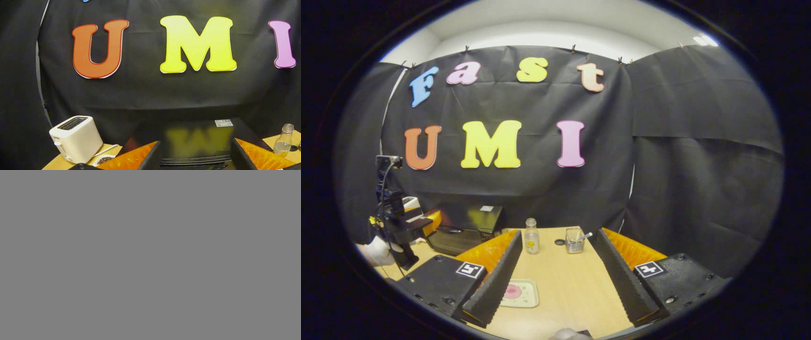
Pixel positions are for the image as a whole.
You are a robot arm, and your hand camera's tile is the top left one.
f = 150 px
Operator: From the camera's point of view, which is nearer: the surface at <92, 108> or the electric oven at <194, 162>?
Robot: the electric oven at <194, 162>
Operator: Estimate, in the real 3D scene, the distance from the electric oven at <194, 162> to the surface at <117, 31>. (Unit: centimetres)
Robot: about 62.0 centimetres
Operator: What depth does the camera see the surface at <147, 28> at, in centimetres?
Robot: about 58.4 centimetres
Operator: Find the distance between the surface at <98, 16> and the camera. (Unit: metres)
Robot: about 0.620 metres
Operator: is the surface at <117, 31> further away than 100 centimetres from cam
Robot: no
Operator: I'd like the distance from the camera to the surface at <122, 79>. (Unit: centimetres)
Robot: about 61.0 centimetres
